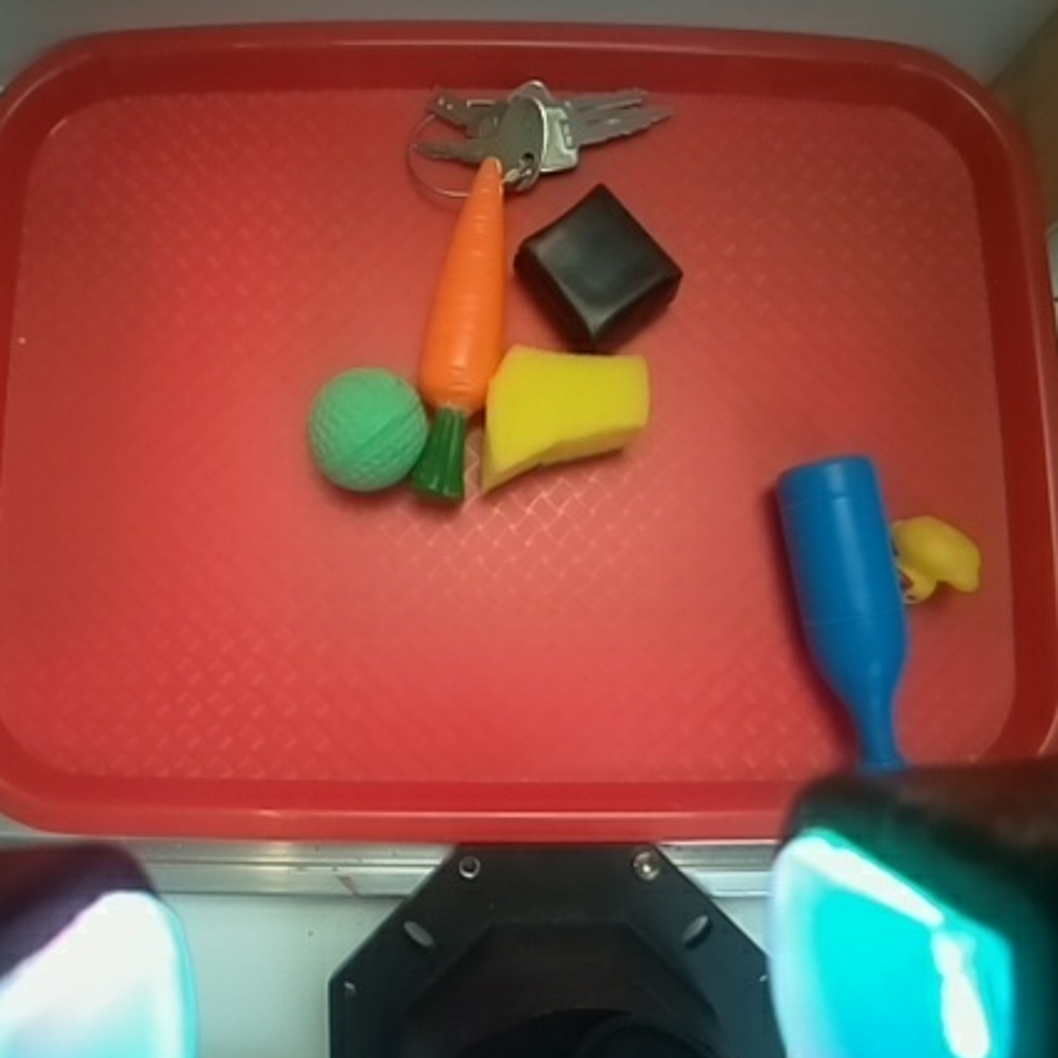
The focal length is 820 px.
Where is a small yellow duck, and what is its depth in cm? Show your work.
Location: (935, 557)
Edge pixels: (930, 517), (942, 583)
Size in pixels = √((942 - 930)² + (583 - 517)²) = 67 px
Real size ≈ 2.4 cm
Distance from the camera = focal length · real size / size in pixels = 820 · 2.4 / 67 = 29.4 cm
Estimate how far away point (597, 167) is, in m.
0.309
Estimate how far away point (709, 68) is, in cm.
30.3
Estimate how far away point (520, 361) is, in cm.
28.3
